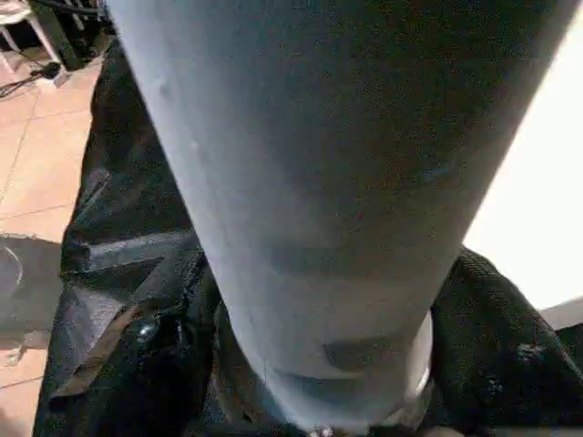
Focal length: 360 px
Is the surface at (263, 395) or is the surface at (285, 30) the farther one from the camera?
the surface at (263, 395)

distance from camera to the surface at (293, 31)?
3.3cm

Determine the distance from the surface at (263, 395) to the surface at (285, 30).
7.6cm

